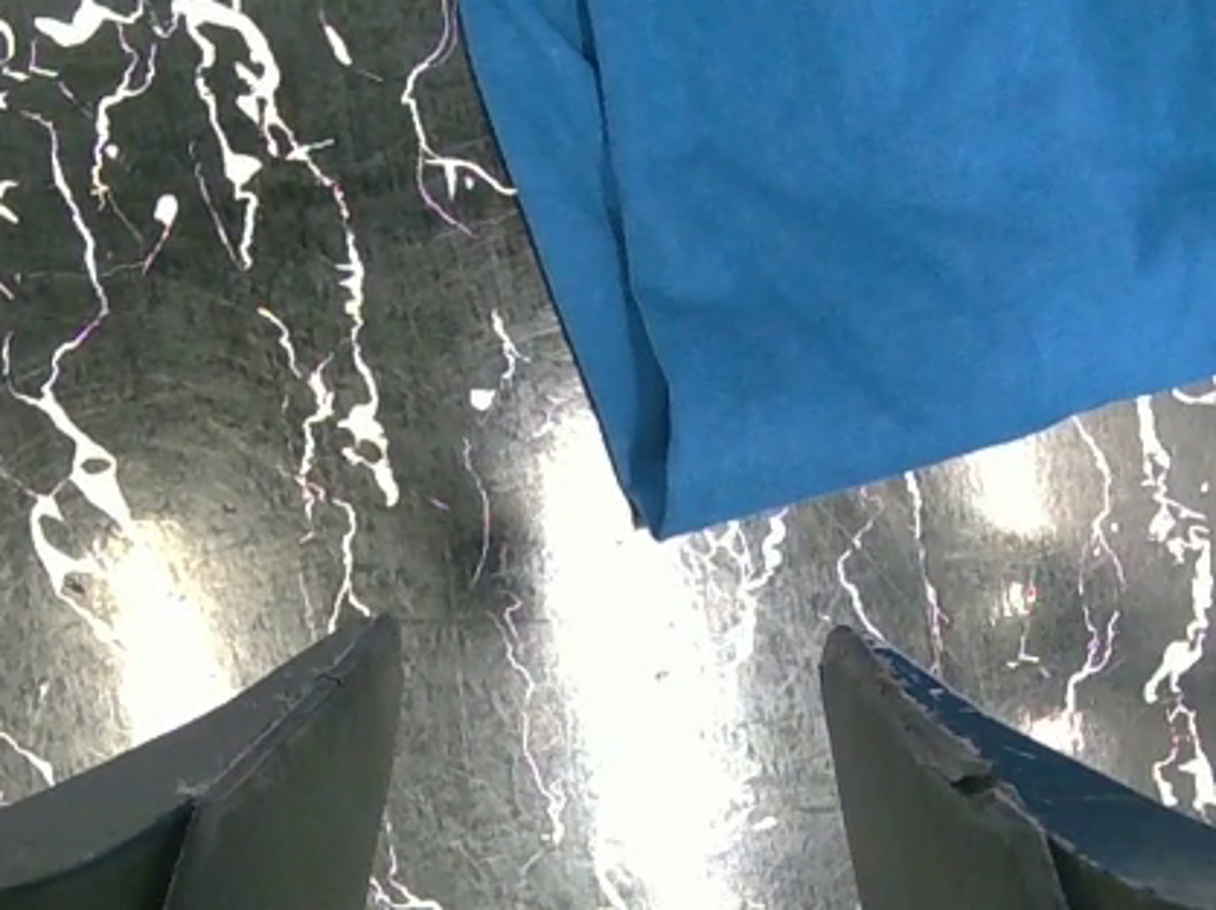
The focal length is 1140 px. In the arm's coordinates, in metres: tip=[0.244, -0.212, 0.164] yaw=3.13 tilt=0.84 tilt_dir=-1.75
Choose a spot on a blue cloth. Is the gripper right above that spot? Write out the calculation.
Blue cloth: pixel (923, 126)
Where the gripper would land: (507, 562)
Gap right in the picture ≈ 0.104 m
Gap up in the picture ≈ 0.115 m
Picture right, in the arm's axes = (cos(yaw), sin(yaw)) = (cos(3.13), sin(3.13)) = (-1.000, 0.012)
Picture up, in the arm's axes = (-sin(yaw), cos(yaw)) = (-0.012, -1.000)
Move = gap right · picture right + gap up · picture up = 0.104 · (-1.000, 0.012) + 0.115 · (-0.012, -1.000) = (-0.105, -0.114) m
Goal = tip + move = (0.244, -0.212) + (-0.105, -0.114) = (0.139, -0.326) m
Distance to move = √((-0.105)² + (-0.114)²) = 0.155 m
Lined up (within 0.02 m)? 0.155 ≥ 0.02, so no
